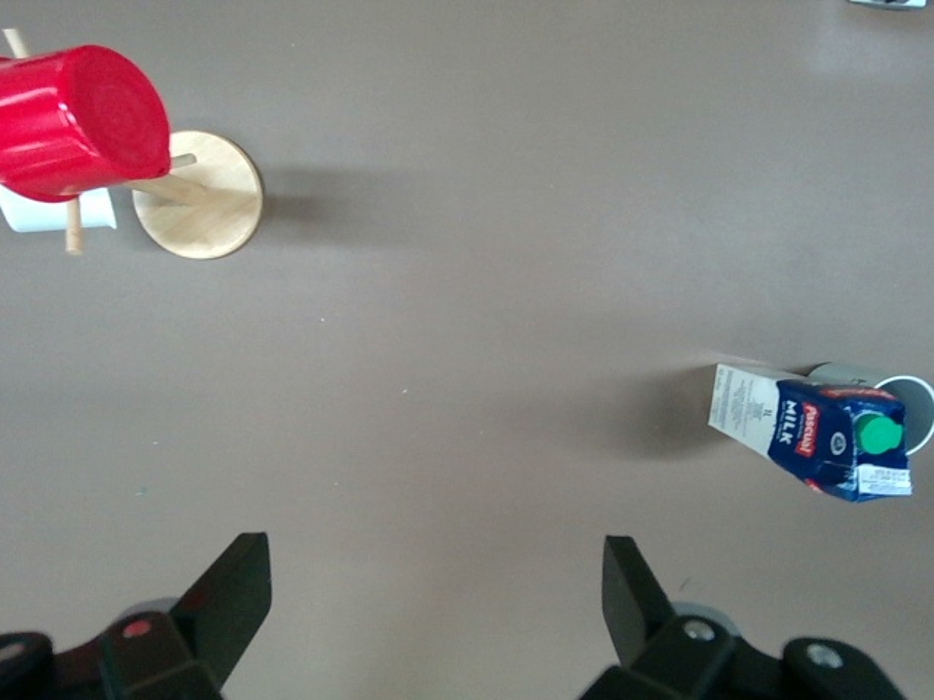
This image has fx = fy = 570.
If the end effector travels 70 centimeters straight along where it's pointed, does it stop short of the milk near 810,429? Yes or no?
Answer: No.
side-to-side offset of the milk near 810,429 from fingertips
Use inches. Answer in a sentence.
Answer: Lining my fingers up with the milk near 810,429 takes a sideways move of 11.7 inches right.
